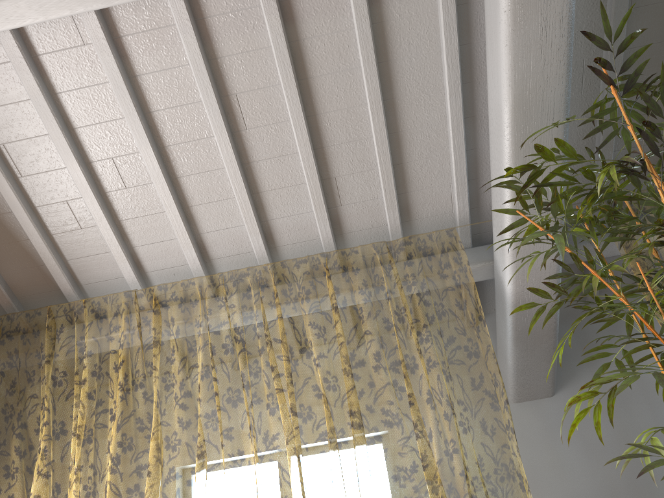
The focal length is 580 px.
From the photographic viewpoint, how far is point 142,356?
12.4 metres

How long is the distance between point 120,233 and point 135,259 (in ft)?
0.68

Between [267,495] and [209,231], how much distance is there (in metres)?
8.68

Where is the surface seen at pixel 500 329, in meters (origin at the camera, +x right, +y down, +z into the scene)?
(1.08, 0.52, 3.68)

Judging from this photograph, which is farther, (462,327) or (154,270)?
(462,327)

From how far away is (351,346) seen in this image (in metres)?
11.2

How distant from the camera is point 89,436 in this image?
1194 cm

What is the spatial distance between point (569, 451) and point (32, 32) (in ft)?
12.8

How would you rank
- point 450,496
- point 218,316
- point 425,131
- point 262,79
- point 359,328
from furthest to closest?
point 218,316
point 359,328
point 450,496
point 425,131
point 262,79

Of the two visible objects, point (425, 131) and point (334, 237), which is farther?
point (334, 237)

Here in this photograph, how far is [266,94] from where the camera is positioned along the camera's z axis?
309 cm

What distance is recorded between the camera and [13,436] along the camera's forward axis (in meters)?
11.1

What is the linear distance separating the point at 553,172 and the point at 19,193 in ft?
9.44

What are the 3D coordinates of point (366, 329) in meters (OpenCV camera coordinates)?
(0.63, 1.50, 10.68)

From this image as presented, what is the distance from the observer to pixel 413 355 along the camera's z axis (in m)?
10.4

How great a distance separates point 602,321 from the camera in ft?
7.43

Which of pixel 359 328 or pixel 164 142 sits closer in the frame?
pixel 164 142

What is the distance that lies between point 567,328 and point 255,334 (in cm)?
862

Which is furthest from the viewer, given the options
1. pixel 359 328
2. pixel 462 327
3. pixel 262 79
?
pixel 359 328

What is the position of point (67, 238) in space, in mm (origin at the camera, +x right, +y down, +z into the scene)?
(-1632, -62, 3551)

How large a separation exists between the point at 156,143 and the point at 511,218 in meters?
1.97

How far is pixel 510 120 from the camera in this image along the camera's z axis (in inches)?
104

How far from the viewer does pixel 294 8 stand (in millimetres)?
2850
